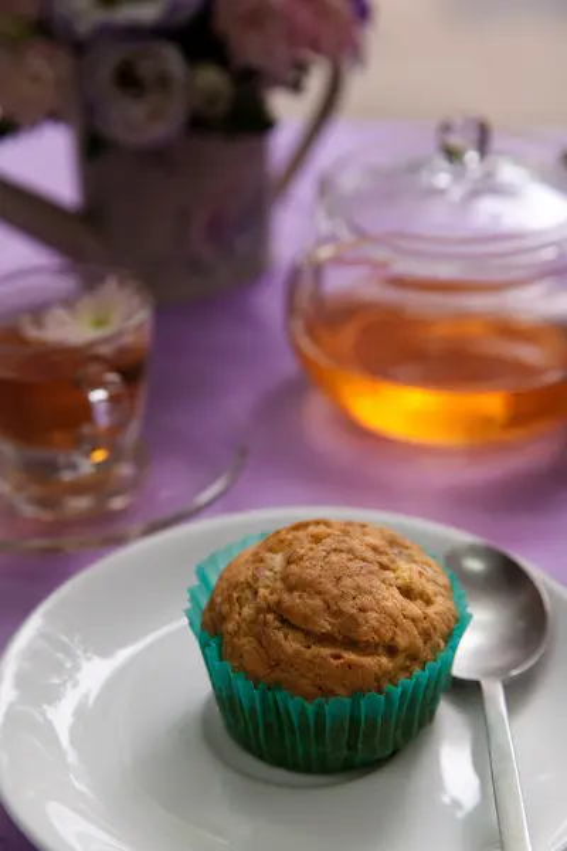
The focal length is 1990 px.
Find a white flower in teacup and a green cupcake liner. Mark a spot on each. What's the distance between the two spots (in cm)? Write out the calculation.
White flower in teacup: at (87, 315), depth ≈ 65.2 cm
Green cupcake liner: at (322, 718), depth ≈ 50.5 cm
Difference in the image plane ≈ 13.3 cm
Depth difference = 65.2 − 50.5 = 14.7 cm
Distance = √(difference in the image plane² + depth difference²) = √(13.3² + 14.7²) = 19.8 cm
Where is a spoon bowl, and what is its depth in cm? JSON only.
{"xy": [499, 614], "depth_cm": 55.3}
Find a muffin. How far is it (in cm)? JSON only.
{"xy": [326, 643], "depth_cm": 50.9}
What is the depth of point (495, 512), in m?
0.633
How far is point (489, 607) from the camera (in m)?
0.555
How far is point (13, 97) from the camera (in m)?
0.679
